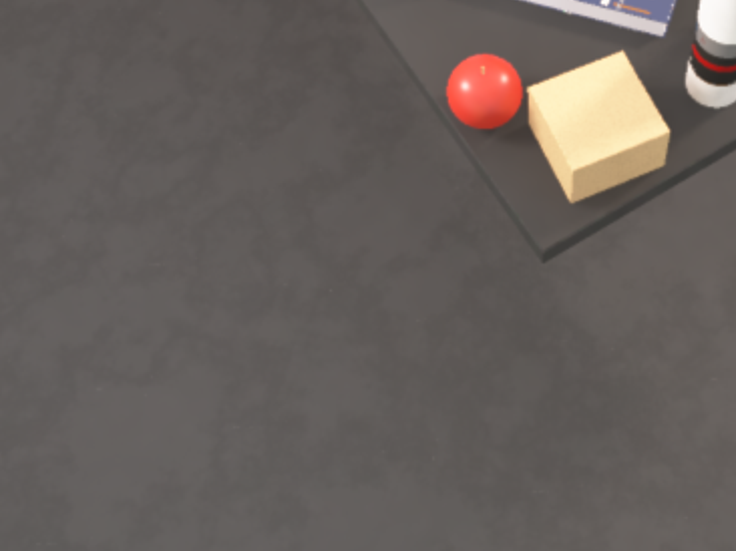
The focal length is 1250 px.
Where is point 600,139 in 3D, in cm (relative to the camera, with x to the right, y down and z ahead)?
(22.2, -12.9, 117.5)

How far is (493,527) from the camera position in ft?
5.73

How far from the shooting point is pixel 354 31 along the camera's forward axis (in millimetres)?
2110

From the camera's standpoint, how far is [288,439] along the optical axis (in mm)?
1835

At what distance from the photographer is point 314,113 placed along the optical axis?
205.2 cm

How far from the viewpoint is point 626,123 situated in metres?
1.18

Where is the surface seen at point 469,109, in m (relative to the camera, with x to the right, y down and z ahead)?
(0.100, -0.164, 1.226)

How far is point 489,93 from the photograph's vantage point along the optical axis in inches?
47.82

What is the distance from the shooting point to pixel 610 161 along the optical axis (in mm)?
1178

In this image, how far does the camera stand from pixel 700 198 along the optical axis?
190.6cm

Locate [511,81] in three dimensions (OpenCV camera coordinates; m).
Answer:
(0.142, -0.193, 1.224)

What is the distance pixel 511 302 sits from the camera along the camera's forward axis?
73.85 inches
